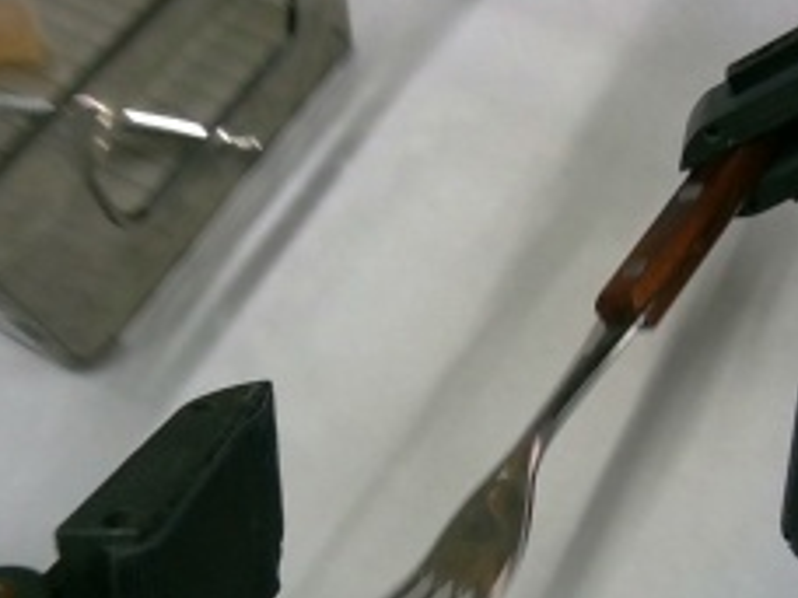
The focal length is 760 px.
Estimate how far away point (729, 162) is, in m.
0.178
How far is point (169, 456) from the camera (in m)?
0.080
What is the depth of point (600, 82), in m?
0.268
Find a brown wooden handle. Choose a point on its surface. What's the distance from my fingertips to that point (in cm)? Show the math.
Where the fingertips would meet: pixel (540, 425), depth ≈ 11.4 cm
Brown wooden handle: pixel (652, 274), depth ≈ 15.9 cm
Forward = object depth − fingertip depth = 15.9 − 11.4 = 4.5 cm
Right of the fingertips ≈ 2.7 cm
Down from the fingertips ≈ -2.9 cm
Distance = √(forward² + right² + down²) = √(4.5² + 2.7² + (-2.9)²) = 6.0 cm
